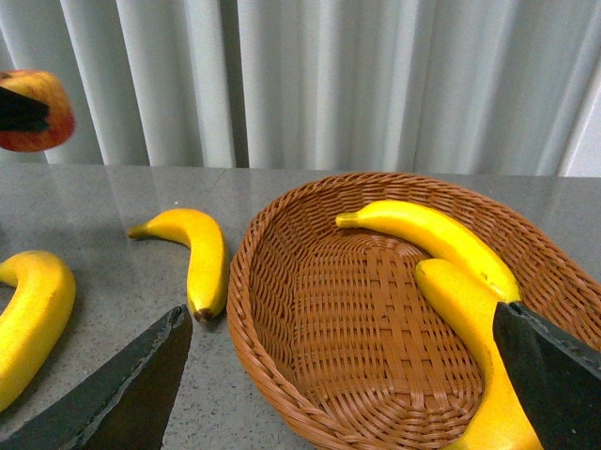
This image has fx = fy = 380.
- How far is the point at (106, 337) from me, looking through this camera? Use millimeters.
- The camera is 301 mm from the point at (106, 337).
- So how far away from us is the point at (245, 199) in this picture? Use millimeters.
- I'd estimate 528 mm.
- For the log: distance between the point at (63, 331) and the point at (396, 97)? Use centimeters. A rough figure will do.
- Roughly 53 cm in a straight line.
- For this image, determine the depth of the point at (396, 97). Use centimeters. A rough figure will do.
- The depth is 59 cm.
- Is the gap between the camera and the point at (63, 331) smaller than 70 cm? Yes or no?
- yes
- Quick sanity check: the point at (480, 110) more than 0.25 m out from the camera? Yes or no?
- yes
